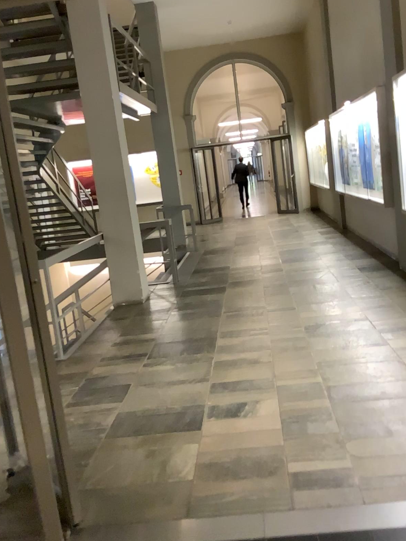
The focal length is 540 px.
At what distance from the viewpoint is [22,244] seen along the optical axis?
2.16 metres

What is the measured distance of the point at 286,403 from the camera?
335 centimetres

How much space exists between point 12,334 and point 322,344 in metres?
2.77

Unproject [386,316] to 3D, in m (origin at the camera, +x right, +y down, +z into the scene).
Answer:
(1.63, 0.40, 4.81)

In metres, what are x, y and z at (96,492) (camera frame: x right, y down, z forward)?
(-0.51, 1.06, 2.66)

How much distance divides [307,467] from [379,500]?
40cm

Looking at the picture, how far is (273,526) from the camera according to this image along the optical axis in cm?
224

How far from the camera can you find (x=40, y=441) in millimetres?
2209

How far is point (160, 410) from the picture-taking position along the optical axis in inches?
137

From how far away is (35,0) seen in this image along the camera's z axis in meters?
1.88

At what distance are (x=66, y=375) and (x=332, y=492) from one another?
2.59 metres

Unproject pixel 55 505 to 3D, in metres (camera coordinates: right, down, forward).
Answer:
(-0.61, 0.98, 2.34)

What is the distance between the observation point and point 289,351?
4231 millimetres

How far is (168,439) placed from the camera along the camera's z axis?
3.10 metres

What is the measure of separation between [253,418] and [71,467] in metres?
1.04

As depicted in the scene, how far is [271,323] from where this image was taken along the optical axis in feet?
16.3
